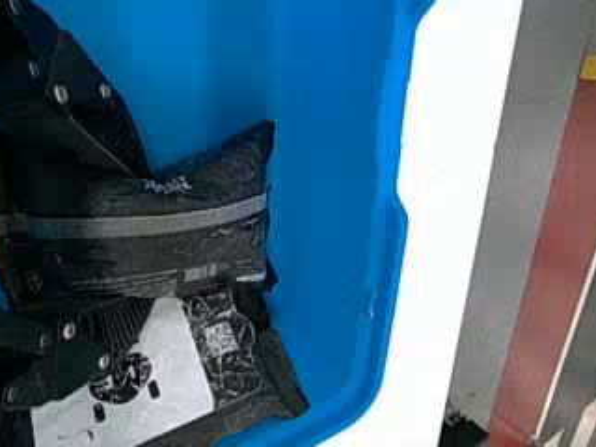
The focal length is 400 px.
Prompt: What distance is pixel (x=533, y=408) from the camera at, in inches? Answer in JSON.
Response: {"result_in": 121.6}

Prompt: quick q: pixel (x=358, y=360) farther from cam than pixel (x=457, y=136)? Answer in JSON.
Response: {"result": false}

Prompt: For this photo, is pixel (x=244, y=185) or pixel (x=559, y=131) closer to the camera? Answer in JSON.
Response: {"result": "pixel (x=244, y=185)"}

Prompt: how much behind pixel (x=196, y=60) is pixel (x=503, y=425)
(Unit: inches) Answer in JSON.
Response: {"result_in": 105.0}

